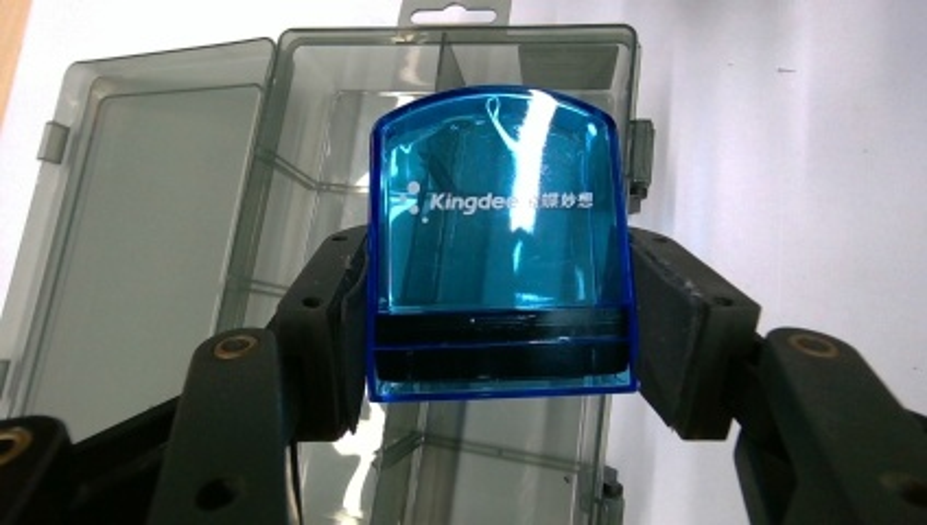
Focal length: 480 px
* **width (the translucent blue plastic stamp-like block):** 1.8 inches.
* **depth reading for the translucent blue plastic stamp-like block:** 3.3 inches.
